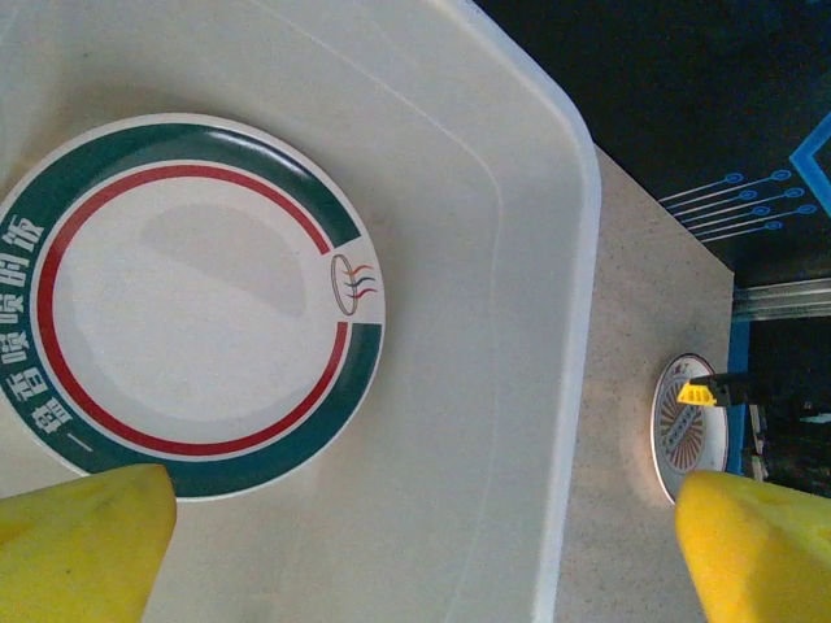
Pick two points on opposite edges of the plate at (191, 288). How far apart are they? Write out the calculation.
Physical size: about 17.7 cm
Edges: (192, 116), (192, 497)
Size in pixels = 497 - 116 = 381 px
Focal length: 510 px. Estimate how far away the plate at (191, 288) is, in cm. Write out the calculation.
Depth = focal length * physical size / size in pixels = 510 * 17.7 / 381 = 23.7 cm
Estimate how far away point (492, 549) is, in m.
0.201
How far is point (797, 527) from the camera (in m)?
0.067
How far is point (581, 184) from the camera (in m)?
0.222
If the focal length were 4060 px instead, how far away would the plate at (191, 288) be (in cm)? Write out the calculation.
Depth = focal length * physical size / size in pixels = 4060 * 17.7 / 381 = 188.6 cm
